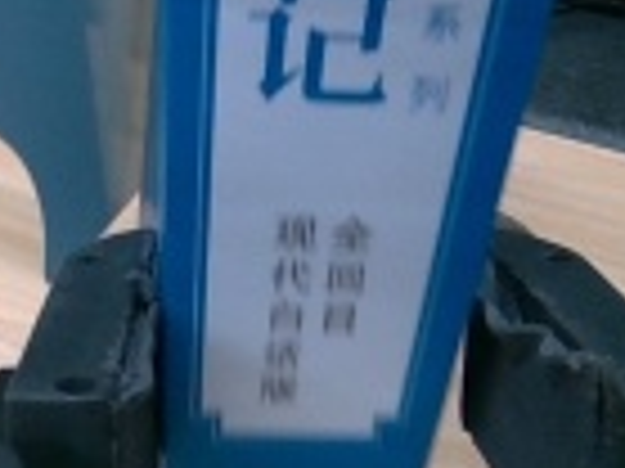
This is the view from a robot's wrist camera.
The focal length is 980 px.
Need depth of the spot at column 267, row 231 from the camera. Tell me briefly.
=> 7.5 cm.
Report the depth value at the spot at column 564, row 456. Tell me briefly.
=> 8.0 cm.
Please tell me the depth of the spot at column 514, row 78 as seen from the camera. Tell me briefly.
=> Approximately 7.0 cm.
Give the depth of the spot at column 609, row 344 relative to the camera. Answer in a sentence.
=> I'd estimate 8.1 cm.
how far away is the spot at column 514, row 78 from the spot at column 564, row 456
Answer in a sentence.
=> I'd say 3.1 cm.
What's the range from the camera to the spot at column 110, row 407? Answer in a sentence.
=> The depth is 7.1 cm.
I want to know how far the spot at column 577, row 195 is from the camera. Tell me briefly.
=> Roughly 35.3 cm.
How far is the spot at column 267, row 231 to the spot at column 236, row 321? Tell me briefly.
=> About 0.9 cm.
